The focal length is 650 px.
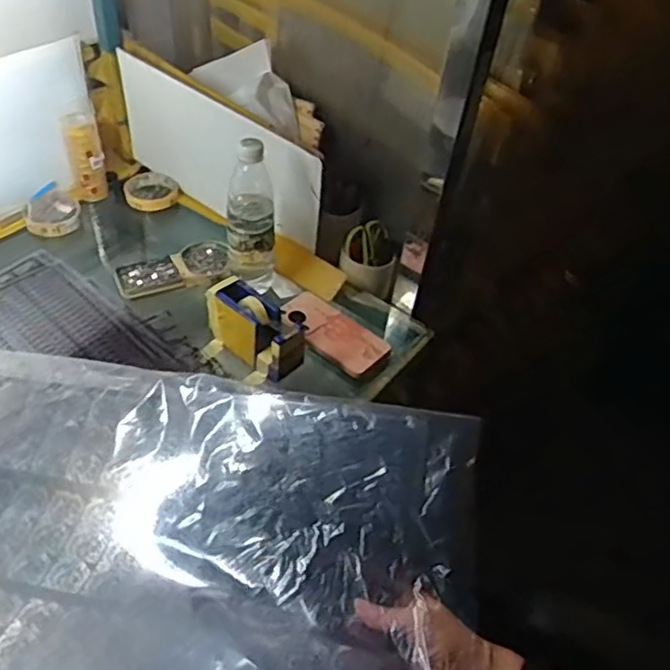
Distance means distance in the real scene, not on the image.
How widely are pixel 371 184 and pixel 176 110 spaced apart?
324mm

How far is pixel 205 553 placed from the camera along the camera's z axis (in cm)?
60.7

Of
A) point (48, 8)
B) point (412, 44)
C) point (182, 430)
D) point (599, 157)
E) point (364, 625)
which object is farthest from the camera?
point (599, 157)

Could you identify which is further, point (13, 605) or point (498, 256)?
point (498, 256)

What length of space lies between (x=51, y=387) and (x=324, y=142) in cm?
56.6

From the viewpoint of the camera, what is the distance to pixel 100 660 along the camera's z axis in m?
0.509

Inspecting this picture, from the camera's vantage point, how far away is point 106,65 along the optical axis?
41.48 inches

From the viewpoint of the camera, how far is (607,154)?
1.274 m

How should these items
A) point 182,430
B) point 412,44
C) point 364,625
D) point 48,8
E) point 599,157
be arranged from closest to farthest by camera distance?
1. point 364,625
2. point 182,430
3. point 412,44
4. point 48,8
5. point 599,157

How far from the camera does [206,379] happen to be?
0.687m

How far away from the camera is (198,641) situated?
514 mm

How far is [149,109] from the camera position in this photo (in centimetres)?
105.6

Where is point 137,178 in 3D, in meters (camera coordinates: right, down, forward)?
(-0.350, -0.278, 1.150)

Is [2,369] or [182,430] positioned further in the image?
[2,369]

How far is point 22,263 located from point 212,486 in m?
0.542

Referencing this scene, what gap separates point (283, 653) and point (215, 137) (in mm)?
745

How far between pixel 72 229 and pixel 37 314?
0.202m

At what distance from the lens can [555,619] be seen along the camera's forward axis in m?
0.789

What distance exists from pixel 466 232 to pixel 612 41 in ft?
1.357

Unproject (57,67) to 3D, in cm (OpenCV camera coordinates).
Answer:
(-43.6, -42.1, 102.1)

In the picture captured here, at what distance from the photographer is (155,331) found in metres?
0.879

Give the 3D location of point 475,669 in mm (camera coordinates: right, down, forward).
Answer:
(111, 263, 510)
